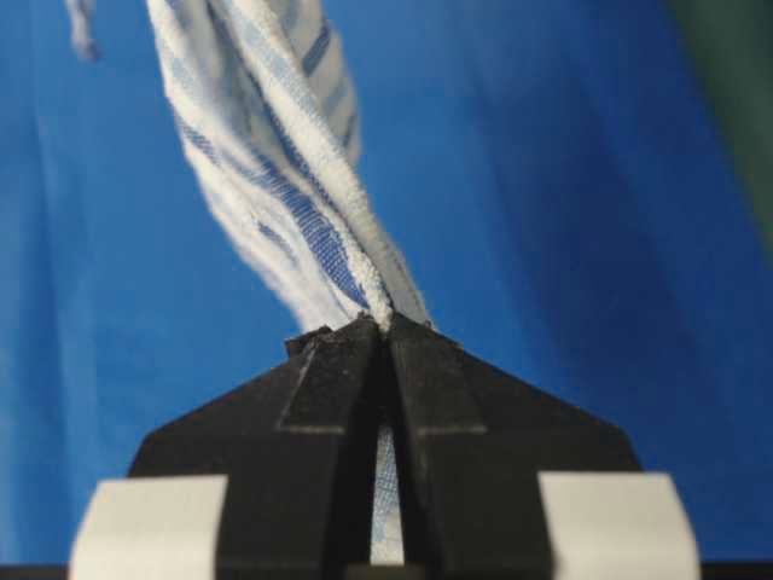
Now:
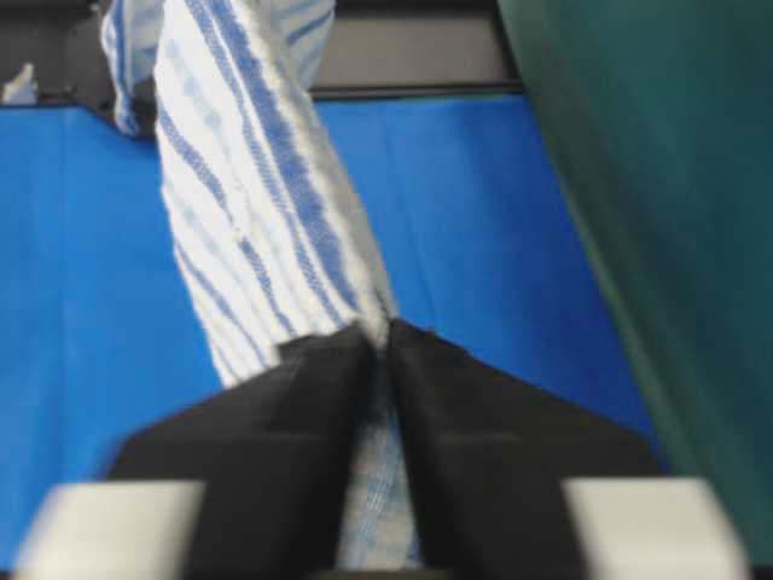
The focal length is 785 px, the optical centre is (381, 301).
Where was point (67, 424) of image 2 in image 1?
[53, 269]
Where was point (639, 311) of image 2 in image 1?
[746, 105]
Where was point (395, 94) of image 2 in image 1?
out of view
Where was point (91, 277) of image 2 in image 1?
[69, 93]
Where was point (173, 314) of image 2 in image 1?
[171, 134]
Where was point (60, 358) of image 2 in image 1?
[40, 191]
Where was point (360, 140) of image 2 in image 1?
out of view
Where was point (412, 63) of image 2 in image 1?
out of view
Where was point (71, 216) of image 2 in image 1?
[40, 21]
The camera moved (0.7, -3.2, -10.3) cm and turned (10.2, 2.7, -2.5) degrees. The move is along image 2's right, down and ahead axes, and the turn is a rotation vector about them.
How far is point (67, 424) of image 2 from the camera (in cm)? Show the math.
Match in image 1: (53, 269)
Lens distortion: small
Corrected for the turn = (53, 269) rotated by (-10.2, -2.7, 2.5) degrees = (5, 395)
Parallax in x = 5 - 67 = -62 px
Pixels from centre = 5 - 381 = -376 px
Depth = (focal length * move right - pixels from centre * move ahead) / parallax = (785 * 0.7 - (-376) * (-10.3)) / (-62) = (549.5 - 3872.8) / (-62) = -3323.3 / (-62) = 53.6 cm
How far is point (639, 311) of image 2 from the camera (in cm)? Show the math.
Match in image 1: (746, 105)
Lens distortion: small
Corrected for the turn = (746, 105) rotated by (-10.2, -2.7, 2.5) degrees = (698, 265)
Parallax in x = 698 - 639 = 59 px
Pixels from centre = 698 - 381 = 317 px
Depth = (focal length * move right - pixels from centre * move ahead) / parallax = (785 * 0.7 - 317 * (-10.3)) / 59 = (549.5 - (-3265.1)) / 59 = 3814.6 / 59 = 64.7 cm
